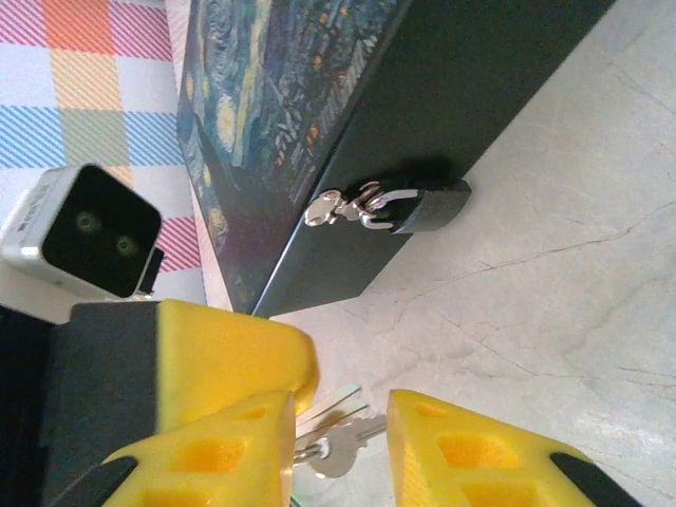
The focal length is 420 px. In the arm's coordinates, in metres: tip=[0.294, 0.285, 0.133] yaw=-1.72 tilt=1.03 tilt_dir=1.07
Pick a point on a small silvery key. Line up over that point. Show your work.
Small silvery key: pixel (339, 451)
Going straight down, the gripper lands at: (605, 317)
Gap right in the picture ≈ -0.012 m
Gap up in the picture ≈ -0.020 m
Picture right, in the arm's axes = (cos(yaw), sin(yaw)) = (cos(-1.72), sin(-1.72)) = (-0.149, -0.989)
Picture up, in the arm's axes = (-sin(yaw), cos(yaw)) = (0.989, -0.149)
Move = gap right × picture right + gap up × picture up = -0.012 × (-0.149, -0.989) + (-0.020) × (0.989, -0.149) = (-0.018, 0.015) m
Goal = tip + move = (0.294, 0.285) + (-0.018, 0.015) = (0.276, 0.300) m
Distance to move = √((-0.018)² + 0.015²) = 0.023 m
Lined up to begin with (within 0.02 m)? 0.023 ≥ 0.02, so no
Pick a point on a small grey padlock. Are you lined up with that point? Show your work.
Small grey padlock: pixel (428, 207)
Going straight down, the gripper lands at: (605, 317)
Gap right in the picture ≈ -0.063 m
Gap up in the picture ≈ 0.040 m
Picture right, in the arm's axes = (cos(yaw), sin(yaw)) = (cos(-1.72), sin(-1.72)) = (-0.149, -0.989)
Picture up, in the arm's axes = (-sin(yaw), cos(yaw)) = (0.989, -0.149)
Move = gap right × picture right + gap up × picture up = -0.063 × (-0.149, -0.989) + 0.040 × (0.989, -0.149) = (0.049, 0.056) m
Goal = tip + move = (0.294, 0.285) + (0.049, 0.056) = (0.343, 0.341) m
Distance to move = √(0.049² + 0.056²) = 0.074 m
Lined up (within 0.02 m)? 0.074 ≥ 0.02, so no
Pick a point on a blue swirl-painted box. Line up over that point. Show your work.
Blue swirl-painted box: pixel (276, 95)
Going straight down, the gripper lands at: (605, 317)
Gap right in the picture ≈ -0.094 m
Gap up in the picture ≈ 0.088 m
Picture right, in the arm's axes = (cos(yaw), sin(yaw)) = (cos(-1.72), sin(-1.72)) = (-0.149, -0.989)
Picture up, in the arm's axes = (-sin(yaw), cos(yaw)) = (0.989, -0.149)
Move = gap right × picture right + gap up × picture up = -0.094 × (-0.149, -0.989) + 0.088 × (0.989, -0.149) = (0.101, 0.080) m
Goal = tip + move = (0.294, 0.285) + (0.101, 0.080) = (0.395, 0.365) m
Distance to move = √(0.101² + 0.080²) = 0.129 m
Lined up to begin with (within 0.02 m)? 0.129 ≥ 0.02, so no
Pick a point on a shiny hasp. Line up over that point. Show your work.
Shiny hasp: pixel (343, 207)
Going straight down, the gripper lands at: (605, 317)
Gap right in the picture ≈ -0.071 m
Gap up in the picture ≈ 0.041 m
Picture right, in the arm's axes = (cos(yaw), sin(yaw)) = (cos(-1.72), sin(-1.72)) = (-0.149, -0.989)
Picture up, in the arm's axes = (-sin(yaw), cos(yaw)) = (0.989, -0.149)
Move = gap right × picture right + gap up × picture up = -0.071 × (-0.149, -0.989) + 0.041 × (0.989, -0.149) = (0.051, 0.064) m
Goal = tip + move = (0.294, 0.285) + (0.051, 0.064) = (0.345, 0.349) m
Distance to move = √(0.051² + 0.064²) = 0.082 m
Lined up to begin with (within 0.02 m)? 0.082 ≥ 0.02, so no
